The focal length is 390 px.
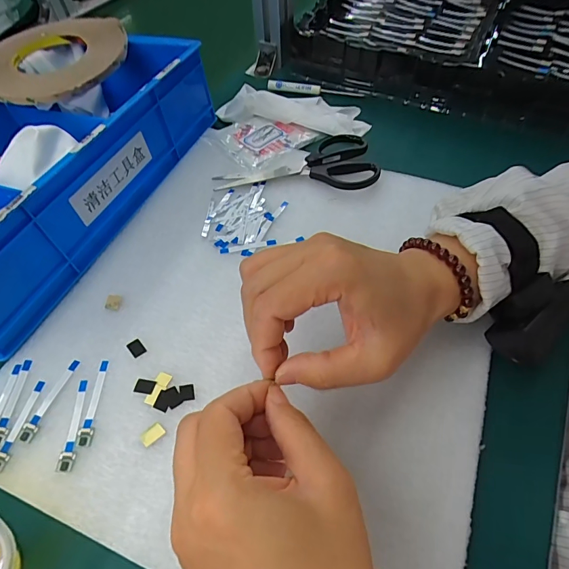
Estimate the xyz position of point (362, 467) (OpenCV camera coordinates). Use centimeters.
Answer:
(5.0, 11.6, 24.4)

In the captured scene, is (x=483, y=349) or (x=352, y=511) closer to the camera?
(x=352, y=511)

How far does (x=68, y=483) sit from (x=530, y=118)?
0.544 meters

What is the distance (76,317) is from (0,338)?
0.052 m

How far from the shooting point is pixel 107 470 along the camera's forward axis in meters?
0.246

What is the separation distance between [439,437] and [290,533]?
0.143 m

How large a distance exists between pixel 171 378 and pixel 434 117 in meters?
0.429

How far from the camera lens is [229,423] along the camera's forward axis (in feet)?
0.596

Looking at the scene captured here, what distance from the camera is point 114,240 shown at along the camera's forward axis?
35.5 cm

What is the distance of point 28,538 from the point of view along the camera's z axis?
230mm

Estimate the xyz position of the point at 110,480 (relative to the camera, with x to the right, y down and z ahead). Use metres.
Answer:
(-0.109, 0.123, 0.243)

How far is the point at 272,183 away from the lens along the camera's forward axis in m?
0.390

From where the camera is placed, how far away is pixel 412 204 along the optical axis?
14.53 inches

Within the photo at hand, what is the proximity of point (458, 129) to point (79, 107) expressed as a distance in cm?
46.6

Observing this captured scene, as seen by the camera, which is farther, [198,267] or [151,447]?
[198,267]

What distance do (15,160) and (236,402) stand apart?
0.326 metres

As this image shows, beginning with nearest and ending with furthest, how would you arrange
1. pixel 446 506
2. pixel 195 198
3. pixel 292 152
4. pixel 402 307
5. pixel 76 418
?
1. pixel 402 307
2. pixel 446 506
3. pixel 76 418
4. pixel 195 198
5. pixel 292 152

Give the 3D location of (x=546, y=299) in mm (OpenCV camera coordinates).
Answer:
(174, 10, 257)

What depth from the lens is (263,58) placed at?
54.7 cm

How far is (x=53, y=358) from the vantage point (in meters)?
0.291

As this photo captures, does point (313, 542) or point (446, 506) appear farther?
point (446, 506)

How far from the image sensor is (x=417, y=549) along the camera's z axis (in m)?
0.220

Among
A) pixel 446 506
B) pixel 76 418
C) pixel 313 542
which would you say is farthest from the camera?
pixel 76 418
